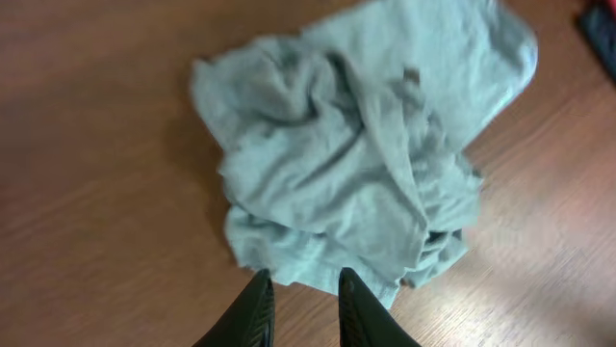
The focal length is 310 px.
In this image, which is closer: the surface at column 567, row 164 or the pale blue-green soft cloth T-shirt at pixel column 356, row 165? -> the pale blue-green soft cloth T-shirt at pixel column 356, row 165
